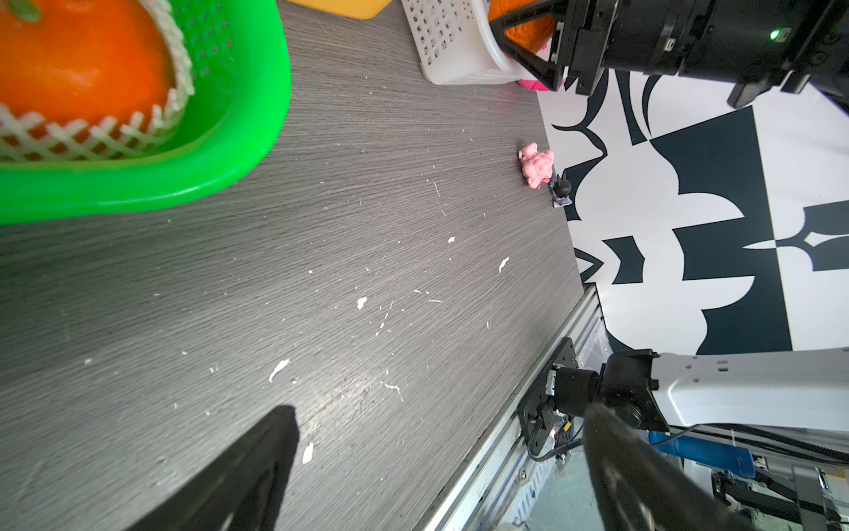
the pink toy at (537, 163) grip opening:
55 mm
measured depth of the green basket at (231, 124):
115 mm
